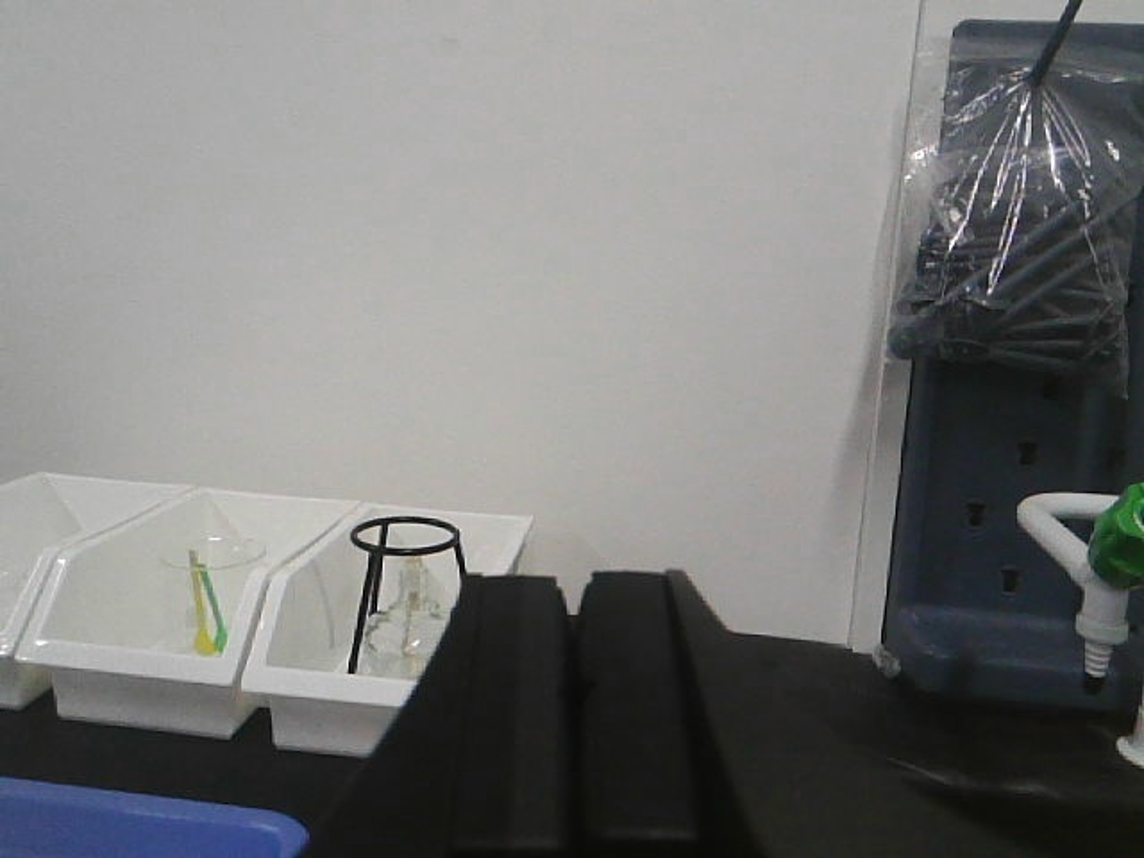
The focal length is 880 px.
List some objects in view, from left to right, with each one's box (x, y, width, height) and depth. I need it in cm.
white plastic bin: [0, 474, 189, 234]; 79.9 cm
white plastic bin: [18, 490, 338, 248]; 66.0 cm
white plastic bin: [241, 504, 290, 252]; 62.1 cm
black wire ring stand: [349, 515, 118, 159]; 61.9 cm
dark blue plastic panel: [885, 21, 259, 689]; 75.1 cm
clear plastic bag: [888, 29, 256, 364]; 66.4 cm
white pipe fixture: [1017, 492, 127, 275]; 47.1 cm

